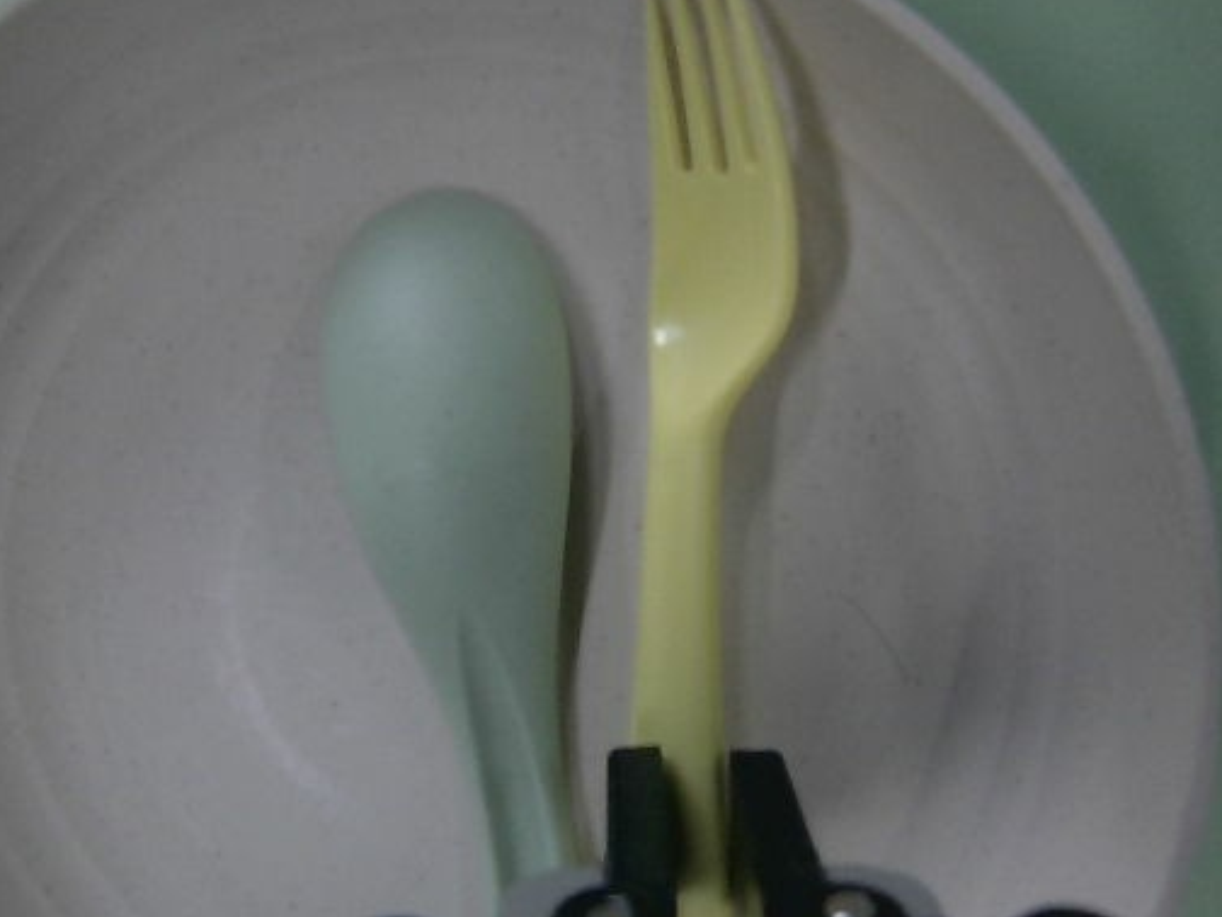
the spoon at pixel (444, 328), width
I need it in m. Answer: 0.029 metres
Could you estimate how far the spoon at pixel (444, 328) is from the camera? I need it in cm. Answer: 15.3 centimetres
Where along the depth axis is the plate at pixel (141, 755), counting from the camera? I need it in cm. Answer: 17.2 centimetres
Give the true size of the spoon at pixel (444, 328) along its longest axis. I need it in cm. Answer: 8.4 centimetres
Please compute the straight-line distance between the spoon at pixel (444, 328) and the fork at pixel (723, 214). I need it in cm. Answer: 4.1 centimetres
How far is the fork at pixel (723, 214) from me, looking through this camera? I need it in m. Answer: 0.152 metres
